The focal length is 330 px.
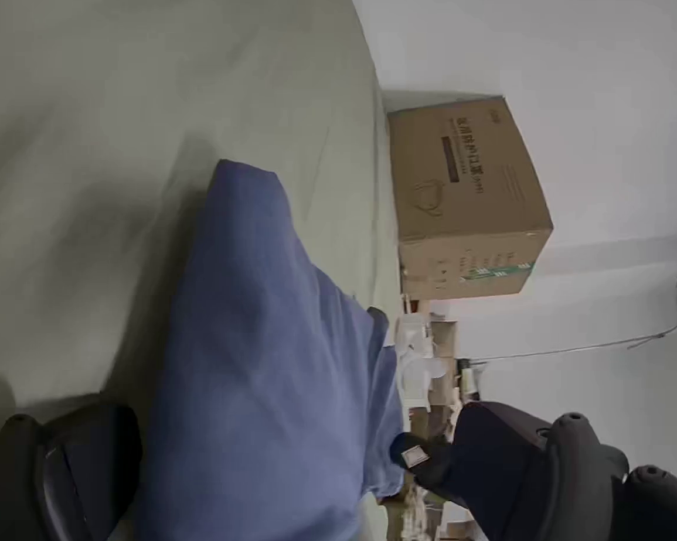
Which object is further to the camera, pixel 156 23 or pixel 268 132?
pixel 268 132

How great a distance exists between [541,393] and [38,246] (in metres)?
3.668

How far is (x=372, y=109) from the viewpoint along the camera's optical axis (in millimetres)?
718

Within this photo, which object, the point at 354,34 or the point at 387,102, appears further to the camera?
the point at 387,102

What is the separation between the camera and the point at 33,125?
54 millimetres

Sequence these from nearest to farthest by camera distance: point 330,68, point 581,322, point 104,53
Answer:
point 104,53
point 330,68
point 581,322

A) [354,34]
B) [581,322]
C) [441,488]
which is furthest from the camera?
[581,322]

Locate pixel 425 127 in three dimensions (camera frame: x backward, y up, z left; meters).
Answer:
(-1.152, 0.526, -0.337)

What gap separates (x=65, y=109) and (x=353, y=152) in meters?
0.394

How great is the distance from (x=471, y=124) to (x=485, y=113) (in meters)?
0.085

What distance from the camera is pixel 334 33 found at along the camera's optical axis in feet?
1.364

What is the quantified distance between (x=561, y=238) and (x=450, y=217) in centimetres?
167.9

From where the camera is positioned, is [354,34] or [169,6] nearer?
[169,6]

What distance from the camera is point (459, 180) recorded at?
1.022 m

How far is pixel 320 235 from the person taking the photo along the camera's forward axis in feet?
0.875

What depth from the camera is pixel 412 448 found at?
29.8 centimetres

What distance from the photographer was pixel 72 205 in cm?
6.9

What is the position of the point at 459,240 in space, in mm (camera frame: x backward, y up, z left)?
(-963, 88, -365)

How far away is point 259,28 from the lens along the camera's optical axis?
0.181 meters

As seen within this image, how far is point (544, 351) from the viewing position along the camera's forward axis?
2.826 metres

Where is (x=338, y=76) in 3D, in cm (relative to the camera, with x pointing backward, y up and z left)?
(-40.0, 26.0, -0.6)

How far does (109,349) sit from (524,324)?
135.45 inches

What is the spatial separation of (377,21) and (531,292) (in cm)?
247.8
